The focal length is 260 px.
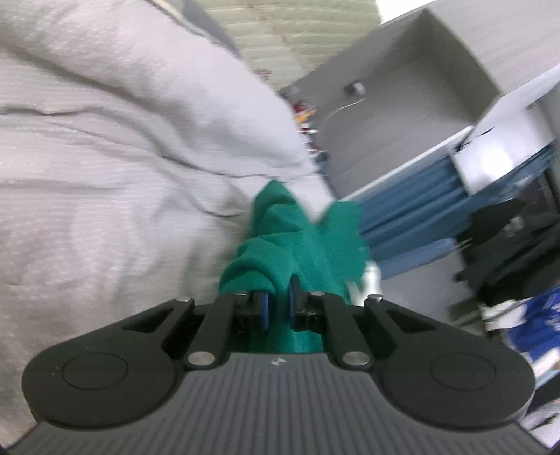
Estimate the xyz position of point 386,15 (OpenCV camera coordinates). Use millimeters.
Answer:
(339, -658, 597)

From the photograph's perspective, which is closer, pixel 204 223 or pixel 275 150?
pixel 204 223

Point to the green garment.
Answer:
(298, 238)

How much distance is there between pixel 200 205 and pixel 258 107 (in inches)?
5.43

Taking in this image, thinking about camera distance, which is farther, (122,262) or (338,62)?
(338,62)

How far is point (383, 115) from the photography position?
1.16m

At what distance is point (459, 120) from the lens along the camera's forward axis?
0.98 m

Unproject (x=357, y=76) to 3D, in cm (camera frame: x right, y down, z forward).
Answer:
(33.2, -61.9, 98.1)

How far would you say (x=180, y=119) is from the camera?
0.23 m

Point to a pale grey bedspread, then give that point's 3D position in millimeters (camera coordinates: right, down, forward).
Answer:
(105,158), at (-128, -44, 155)

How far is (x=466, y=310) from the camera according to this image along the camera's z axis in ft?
5.38

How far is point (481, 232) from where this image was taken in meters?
1.38

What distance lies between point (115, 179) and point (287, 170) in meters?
0.31

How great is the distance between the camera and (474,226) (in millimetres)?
1536

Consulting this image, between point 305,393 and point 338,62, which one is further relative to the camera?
point 338,62

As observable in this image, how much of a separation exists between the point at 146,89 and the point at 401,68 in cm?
125.6

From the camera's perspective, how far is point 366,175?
48.25 inches

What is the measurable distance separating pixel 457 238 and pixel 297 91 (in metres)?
1.64

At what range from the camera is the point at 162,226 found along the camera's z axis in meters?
0.19
